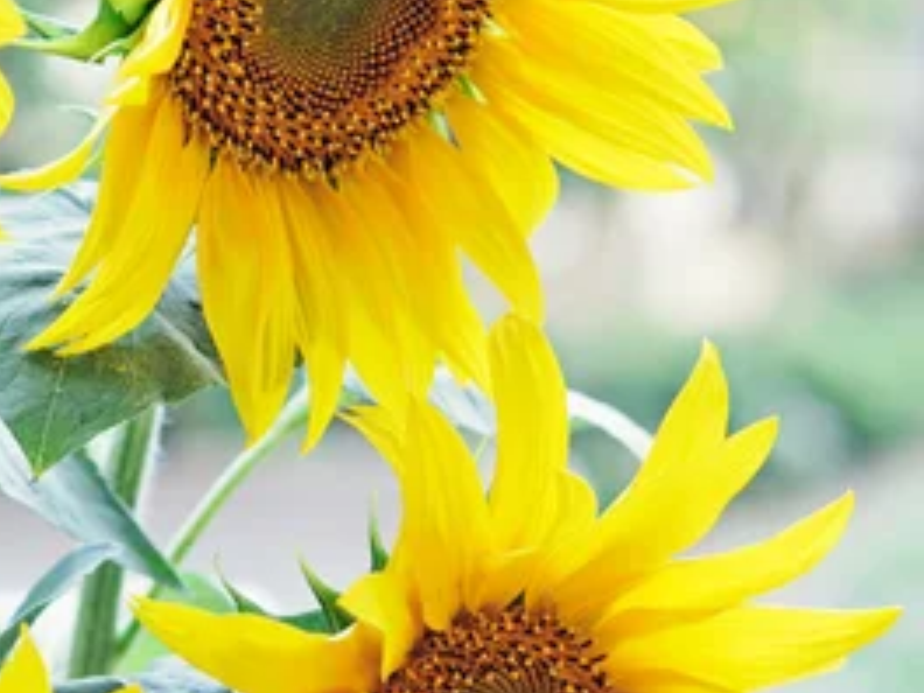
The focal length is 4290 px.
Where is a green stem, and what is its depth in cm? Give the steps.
Pixel: (225, 491)
Endpoints: (113, 659), (302, 390)
Size in pixels = √((302 - 113)² + (659 - 390)²) = 329 px
Real size ≈ 5.8 cm
Depth = focal length · real size / size in pixels = 4290 · 5.8 / 329 = 75.6 cm
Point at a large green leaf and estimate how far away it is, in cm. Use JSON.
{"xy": [26, 309], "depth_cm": 70.6}
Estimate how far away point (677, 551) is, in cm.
71.6
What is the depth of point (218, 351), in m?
0.717
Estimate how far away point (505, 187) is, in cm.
73.0
